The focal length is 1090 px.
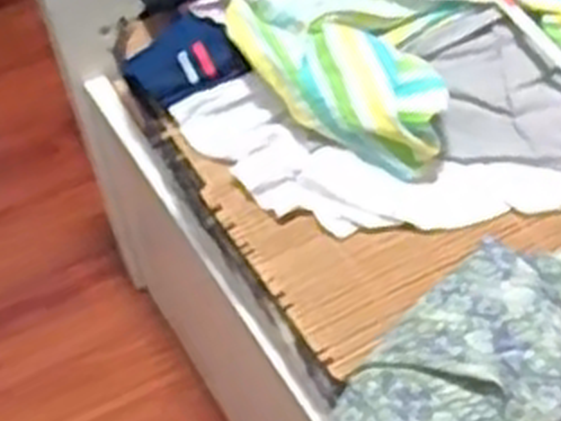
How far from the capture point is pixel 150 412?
1344 millimetres

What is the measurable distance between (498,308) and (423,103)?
196 millimetres

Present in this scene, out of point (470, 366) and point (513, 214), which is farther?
point (513, 214)

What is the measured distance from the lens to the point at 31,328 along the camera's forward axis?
1443mm

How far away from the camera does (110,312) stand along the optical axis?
1443 mm

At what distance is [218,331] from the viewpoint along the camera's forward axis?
1.36 metres

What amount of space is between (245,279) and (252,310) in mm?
27

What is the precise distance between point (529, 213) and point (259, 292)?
9.64 inches

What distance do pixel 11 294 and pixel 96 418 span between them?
0.766 ft

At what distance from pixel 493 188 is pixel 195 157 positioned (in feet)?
0.90

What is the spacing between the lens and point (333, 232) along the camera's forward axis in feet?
3.12

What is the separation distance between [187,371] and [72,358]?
14.9 cm

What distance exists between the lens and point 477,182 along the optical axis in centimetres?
95.6

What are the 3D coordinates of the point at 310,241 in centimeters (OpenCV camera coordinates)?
(2.6, 2.7, 95.1)

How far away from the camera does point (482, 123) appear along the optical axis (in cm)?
97.3

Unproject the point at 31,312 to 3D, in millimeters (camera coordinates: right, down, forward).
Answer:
(-318, 132, 1458)

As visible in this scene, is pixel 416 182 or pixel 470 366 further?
pixel 416 182

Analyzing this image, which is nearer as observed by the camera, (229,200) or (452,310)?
(452,310)

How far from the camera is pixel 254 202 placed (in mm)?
975

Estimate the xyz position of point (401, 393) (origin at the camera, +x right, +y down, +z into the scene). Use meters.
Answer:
(0.089, 0.134, 0.789)

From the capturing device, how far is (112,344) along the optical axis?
1.42 meters
